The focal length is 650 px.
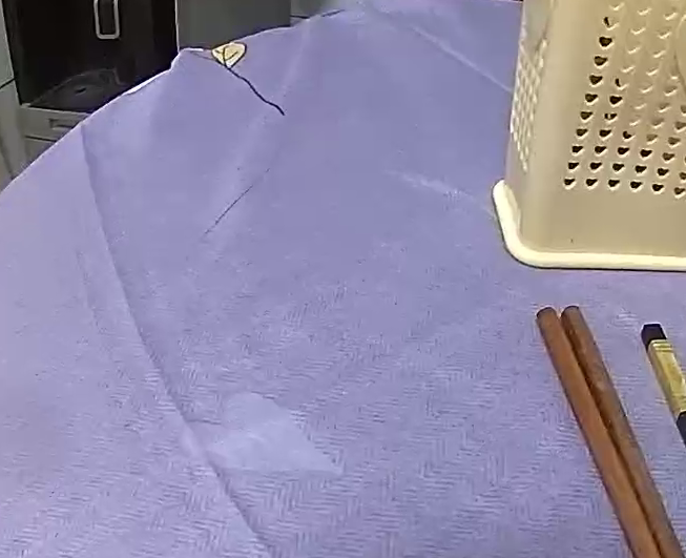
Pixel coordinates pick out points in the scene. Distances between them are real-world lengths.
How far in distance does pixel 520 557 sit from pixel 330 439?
6.6cm

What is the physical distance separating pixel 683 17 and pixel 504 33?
11.49 inches

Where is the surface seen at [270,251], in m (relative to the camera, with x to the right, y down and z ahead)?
(-0.029, -0.012, 0.261)

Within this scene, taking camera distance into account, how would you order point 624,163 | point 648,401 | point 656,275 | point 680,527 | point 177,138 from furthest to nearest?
point 177,138 > point 656,275 > point 624,163 > point 648,401 > point 680,527

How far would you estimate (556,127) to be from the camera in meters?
0.21

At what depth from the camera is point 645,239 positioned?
0.24 metres

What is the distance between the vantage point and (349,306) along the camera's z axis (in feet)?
0.76

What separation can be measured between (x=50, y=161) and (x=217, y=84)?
112 millimetres

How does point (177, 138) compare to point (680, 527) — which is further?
point (177, 138)

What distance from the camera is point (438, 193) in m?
0.29

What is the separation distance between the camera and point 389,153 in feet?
1.04

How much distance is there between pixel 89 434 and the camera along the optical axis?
198 mm

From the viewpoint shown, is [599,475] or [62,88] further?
[62,88]

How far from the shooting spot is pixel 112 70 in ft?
2.63

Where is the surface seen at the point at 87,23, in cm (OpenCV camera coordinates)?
(-35.5, -34.4, 76.7)

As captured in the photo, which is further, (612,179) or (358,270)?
(358,270)

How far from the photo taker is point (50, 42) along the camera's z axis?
81.7cm

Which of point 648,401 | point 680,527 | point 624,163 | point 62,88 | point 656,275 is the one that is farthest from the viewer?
point 62,88

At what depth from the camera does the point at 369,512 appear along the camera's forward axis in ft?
0.55

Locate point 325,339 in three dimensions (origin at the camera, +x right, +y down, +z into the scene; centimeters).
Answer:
(-0.6, 2.0, 22.1)

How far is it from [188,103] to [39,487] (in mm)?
253

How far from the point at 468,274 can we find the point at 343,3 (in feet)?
2.48

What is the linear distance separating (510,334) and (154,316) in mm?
130
